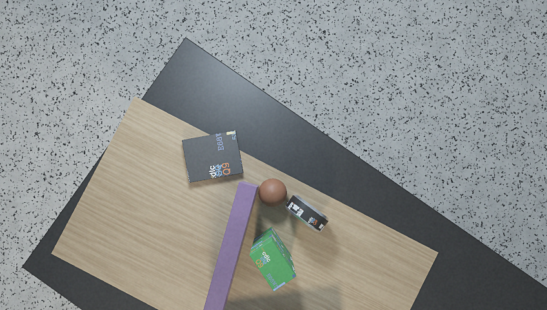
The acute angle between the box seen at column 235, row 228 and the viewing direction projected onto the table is 11 degrees.
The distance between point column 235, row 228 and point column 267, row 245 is 8.9 cm.
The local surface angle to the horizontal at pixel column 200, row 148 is 0 degrees.
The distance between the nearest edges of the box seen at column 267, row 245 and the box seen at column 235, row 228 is 1.9 cm.
